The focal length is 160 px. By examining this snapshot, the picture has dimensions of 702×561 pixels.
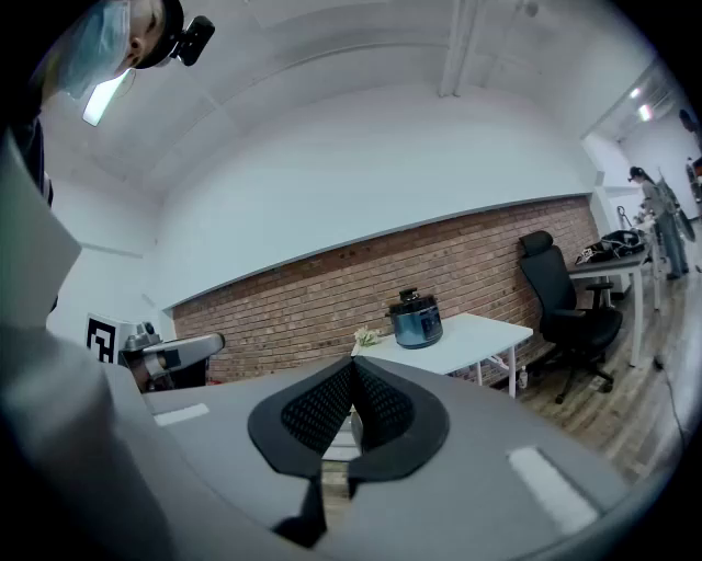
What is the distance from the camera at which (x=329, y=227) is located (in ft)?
3.552

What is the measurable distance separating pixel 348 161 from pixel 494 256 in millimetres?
1316

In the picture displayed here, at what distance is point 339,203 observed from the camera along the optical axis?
108.7 cm

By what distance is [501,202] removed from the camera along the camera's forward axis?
0.915 metres

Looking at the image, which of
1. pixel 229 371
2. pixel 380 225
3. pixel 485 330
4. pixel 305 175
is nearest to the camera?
pixel 485 330

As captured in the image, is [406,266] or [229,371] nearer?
[406,266]

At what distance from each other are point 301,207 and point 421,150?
101.9cm

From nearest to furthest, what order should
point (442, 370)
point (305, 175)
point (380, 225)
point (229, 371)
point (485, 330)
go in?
point (442, 370) < point (485, 330) < point (380, 225) < point (305, 175) < point (229, 371)

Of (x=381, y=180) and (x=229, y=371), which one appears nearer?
(x=381, y=180)

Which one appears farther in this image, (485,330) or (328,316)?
(328,316)

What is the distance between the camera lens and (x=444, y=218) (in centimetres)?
102.9

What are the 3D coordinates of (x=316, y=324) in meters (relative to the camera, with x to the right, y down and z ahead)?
(-0.274, 0.355, 1.177)

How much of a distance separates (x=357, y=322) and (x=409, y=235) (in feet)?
2.386

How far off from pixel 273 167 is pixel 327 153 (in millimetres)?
491

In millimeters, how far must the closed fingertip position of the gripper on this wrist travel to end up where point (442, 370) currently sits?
545

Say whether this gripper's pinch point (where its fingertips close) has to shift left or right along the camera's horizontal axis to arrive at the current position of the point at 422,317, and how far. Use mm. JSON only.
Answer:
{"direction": "right", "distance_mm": 315}

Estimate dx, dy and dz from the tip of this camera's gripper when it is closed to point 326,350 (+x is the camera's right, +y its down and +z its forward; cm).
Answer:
(-19.4, 48.7, 104.3)

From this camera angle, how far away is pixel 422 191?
1010 millimetres

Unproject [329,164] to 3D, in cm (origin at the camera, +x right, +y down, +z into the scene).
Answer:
(-18.6, -86.3, 113.0)

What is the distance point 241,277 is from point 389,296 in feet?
3.796

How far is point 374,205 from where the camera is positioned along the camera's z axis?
1050mm

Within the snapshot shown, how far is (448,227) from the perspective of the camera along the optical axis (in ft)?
3.597

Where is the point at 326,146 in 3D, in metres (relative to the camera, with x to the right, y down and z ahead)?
(-0.226, -1.080, 1.154)

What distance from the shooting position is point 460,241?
1075mm

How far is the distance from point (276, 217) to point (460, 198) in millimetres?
1329

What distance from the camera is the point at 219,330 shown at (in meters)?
1.317

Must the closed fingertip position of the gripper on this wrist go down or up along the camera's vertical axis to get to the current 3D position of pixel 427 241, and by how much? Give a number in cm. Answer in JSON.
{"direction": "up", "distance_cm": 30.4}
